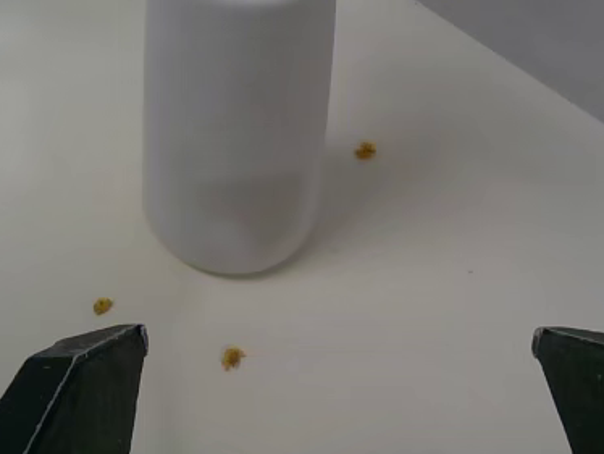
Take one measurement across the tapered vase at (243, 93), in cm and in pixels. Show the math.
Actual size: about 7.0 cm
Edge pixels: (143, 88), (329, 98)
Size in pixels = sqrt((329 - 143)^2 + (98 - 88)^2) = 186 px
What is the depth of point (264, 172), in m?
0.25
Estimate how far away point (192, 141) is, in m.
0.24
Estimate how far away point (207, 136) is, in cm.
23.4
